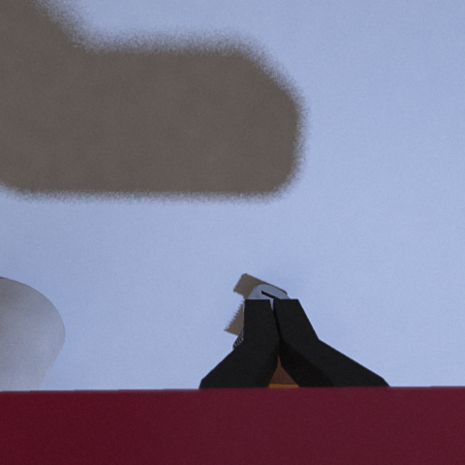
[request] How far forward, along the gripper's axis, is the point at (378,322) from the tips of the jaws? Answer in mm.
[reply] 102 mm.
[request] How far from the tips of my gripper is the point at (143,78)? Answer in mm.
[reply] 141 mm.
[request] How far must you still advance to be level with the point at (49,64)? Answer in mm.
[reply] 109 mm.
[request] To line the hand up with the point at (49,64), how far left or right, and how far up or down? Answer in mm.
[reply] Left 105 mm; up 79 mm.
[request] My fingers vs the point at (378,322): how far apart, left to right? Answer in mm.
[reply] Right 89 mm.
